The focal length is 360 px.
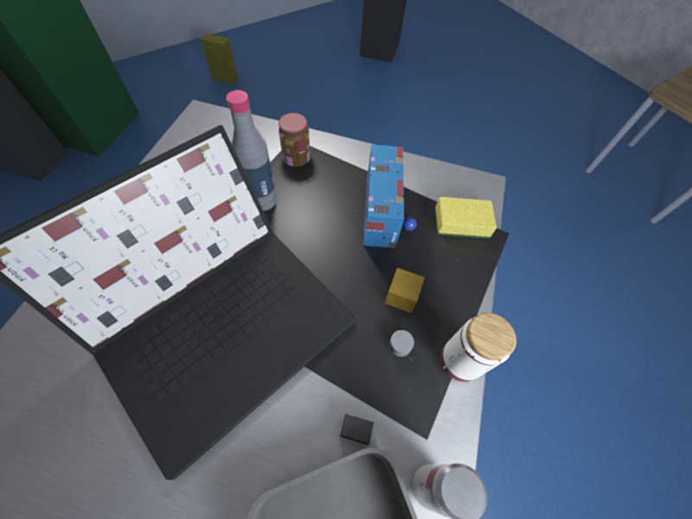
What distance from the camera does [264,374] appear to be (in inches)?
21.34

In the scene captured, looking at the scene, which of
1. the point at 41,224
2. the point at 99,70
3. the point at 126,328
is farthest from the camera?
the point at 99,70

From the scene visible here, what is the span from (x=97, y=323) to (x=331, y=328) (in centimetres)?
34.8

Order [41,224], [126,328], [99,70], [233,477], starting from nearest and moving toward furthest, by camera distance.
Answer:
[41,224], [233,477], [126,328], [99,70]

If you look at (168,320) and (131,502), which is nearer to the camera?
(131,502)

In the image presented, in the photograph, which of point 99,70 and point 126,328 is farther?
point 99,70

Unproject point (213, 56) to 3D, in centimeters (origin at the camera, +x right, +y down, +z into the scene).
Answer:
(-73.4, -112.1, 198.8)

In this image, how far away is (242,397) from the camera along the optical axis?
524 millimetres

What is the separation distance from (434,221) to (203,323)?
0.465m

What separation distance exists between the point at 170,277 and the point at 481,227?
54.9 centimetres

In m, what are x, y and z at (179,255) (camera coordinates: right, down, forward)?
(-0.264, -0.006, 0.572)

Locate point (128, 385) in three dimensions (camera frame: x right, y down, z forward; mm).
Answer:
(-318, 184, 525)

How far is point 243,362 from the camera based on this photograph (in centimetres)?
54.9

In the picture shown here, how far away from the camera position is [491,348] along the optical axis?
0.453 meters

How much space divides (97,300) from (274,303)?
0.253 meters

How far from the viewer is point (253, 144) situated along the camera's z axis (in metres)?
0.580

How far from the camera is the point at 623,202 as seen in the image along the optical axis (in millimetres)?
1782

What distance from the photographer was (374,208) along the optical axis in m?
0.609

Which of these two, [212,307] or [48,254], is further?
[212,307]

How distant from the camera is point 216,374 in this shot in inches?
21.22

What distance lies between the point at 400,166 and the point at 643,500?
1355 millimetres

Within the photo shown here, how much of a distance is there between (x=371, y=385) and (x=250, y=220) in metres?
0.342

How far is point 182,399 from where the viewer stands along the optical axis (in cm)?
51.9
